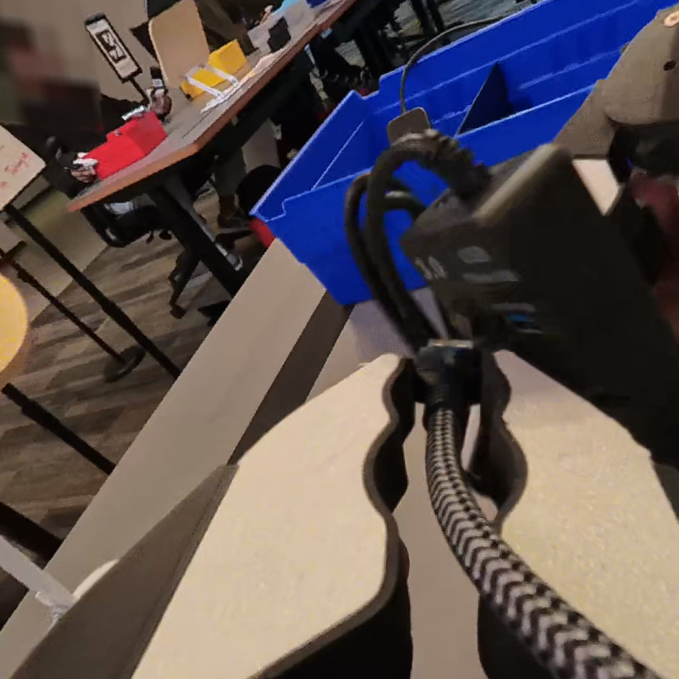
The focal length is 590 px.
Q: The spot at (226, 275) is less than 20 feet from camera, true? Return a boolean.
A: True
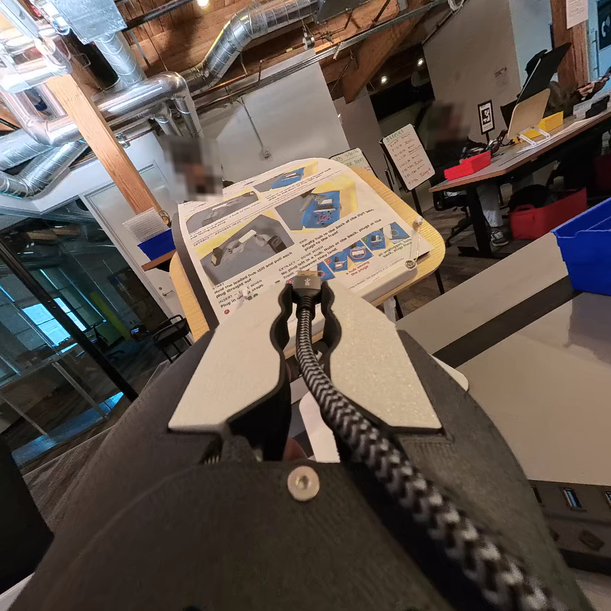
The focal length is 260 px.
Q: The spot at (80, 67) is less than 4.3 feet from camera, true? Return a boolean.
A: False
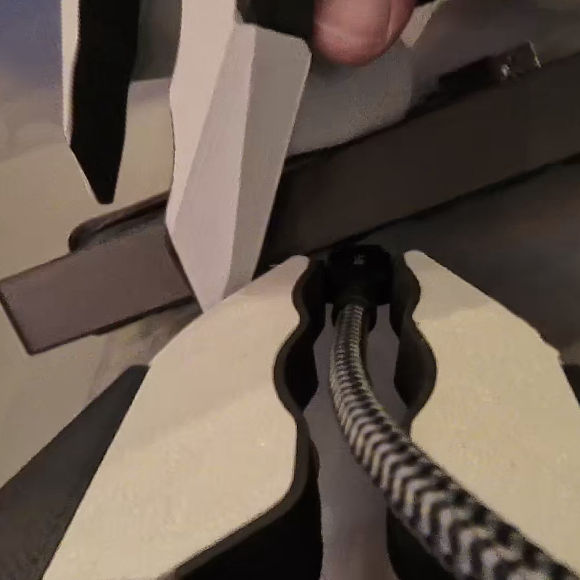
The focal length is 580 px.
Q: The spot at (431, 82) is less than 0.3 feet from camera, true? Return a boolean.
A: False
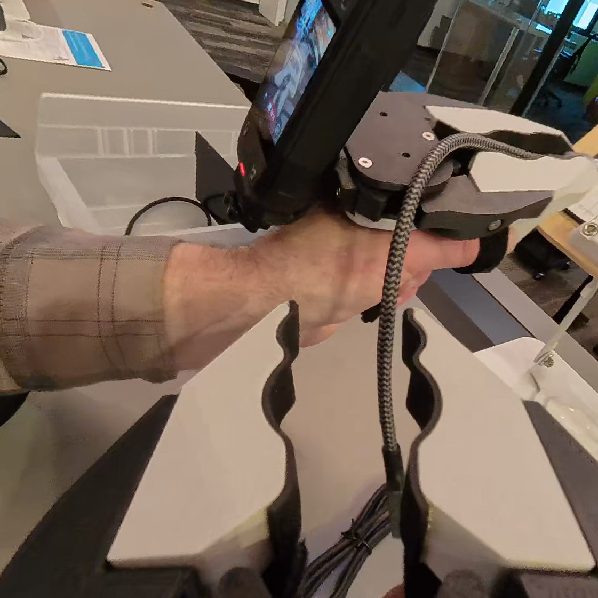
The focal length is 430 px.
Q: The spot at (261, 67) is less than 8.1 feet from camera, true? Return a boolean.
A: False
